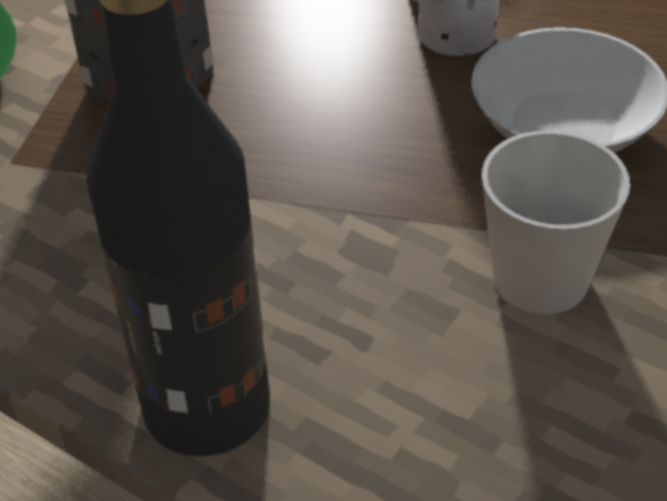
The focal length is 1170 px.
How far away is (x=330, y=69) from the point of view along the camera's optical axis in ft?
3.00

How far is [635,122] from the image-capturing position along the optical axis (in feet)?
2.75

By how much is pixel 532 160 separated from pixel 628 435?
0.18 meters

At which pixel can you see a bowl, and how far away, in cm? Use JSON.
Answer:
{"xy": [570, 87], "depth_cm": 88.0}

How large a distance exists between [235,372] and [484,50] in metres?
0.41

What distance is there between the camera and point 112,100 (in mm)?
523

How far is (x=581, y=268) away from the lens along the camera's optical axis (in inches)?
27.51

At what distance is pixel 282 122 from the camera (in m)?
0.87

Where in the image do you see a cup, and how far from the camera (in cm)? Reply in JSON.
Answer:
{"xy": [550, 195], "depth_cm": 74.6}

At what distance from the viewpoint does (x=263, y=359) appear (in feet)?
2.15

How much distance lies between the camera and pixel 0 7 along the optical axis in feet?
3.11

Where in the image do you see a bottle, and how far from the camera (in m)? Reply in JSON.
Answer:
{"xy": [174, 223], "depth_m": 0.534}

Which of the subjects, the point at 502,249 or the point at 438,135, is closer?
the point at 502,249

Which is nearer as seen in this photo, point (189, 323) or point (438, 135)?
point (189, 323)

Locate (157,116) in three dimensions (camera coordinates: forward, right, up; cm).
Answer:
(51.4, -7.8, 5.9)

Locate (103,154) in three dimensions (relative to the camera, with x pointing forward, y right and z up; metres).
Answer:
(0.534, -0.105, 0.044)

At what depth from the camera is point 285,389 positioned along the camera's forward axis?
698 mm

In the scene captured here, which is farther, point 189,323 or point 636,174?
point 636,174

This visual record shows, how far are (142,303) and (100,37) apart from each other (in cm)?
33.2

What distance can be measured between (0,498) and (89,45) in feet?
2.77
